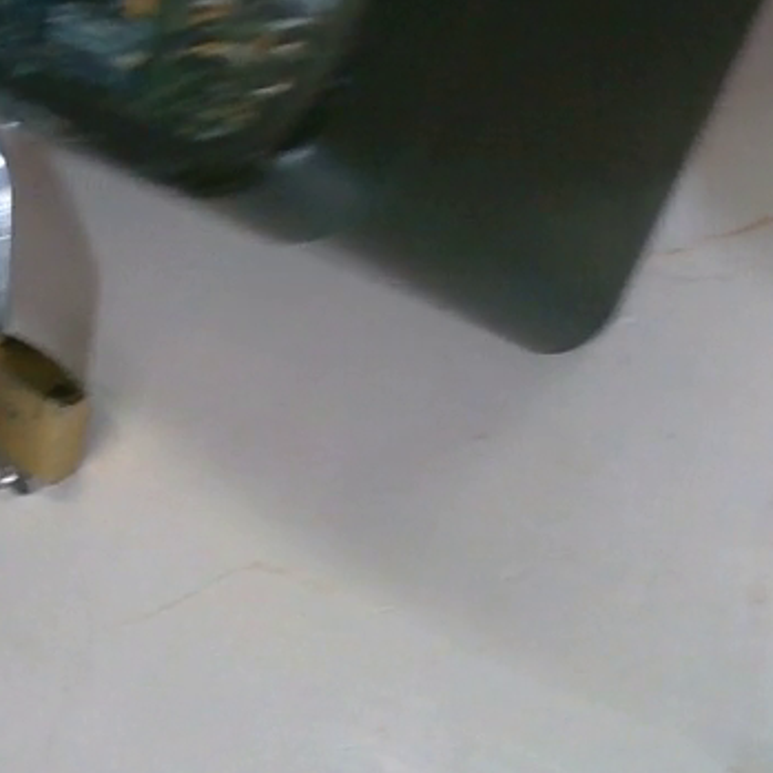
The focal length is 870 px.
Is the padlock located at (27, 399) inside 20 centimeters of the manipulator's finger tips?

Yes

